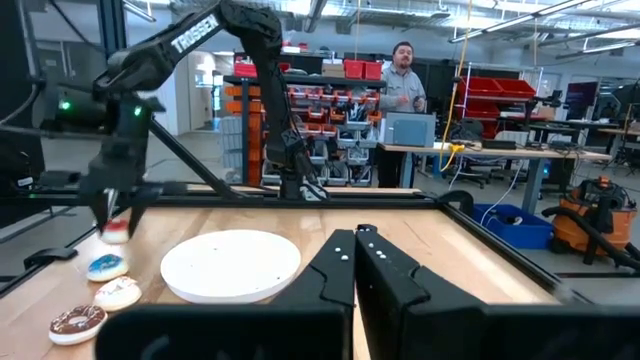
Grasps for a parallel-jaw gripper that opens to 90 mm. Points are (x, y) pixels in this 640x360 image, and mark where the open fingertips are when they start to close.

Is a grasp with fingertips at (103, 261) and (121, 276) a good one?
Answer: Yes

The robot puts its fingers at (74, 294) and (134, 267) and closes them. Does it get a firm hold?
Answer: No

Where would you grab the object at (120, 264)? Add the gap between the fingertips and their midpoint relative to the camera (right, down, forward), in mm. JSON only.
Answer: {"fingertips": [[78, 278], [135, 265]], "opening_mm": 67, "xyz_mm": [-298, 125, 446]}

